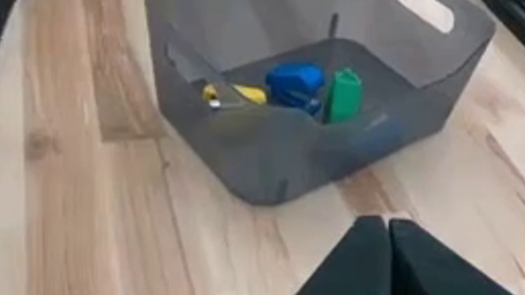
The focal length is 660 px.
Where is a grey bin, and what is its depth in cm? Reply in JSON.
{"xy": [298, 7], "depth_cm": 48.8}
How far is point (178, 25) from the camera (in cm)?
41.8
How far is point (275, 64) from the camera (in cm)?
48.9
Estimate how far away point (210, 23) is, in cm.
43.8
